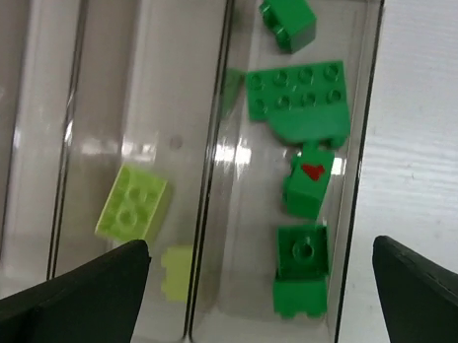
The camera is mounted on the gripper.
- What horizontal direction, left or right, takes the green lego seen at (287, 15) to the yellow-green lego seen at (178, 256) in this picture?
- left
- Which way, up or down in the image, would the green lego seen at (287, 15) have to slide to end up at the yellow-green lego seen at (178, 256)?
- down
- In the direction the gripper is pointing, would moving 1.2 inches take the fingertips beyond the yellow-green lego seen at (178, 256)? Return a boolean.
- false
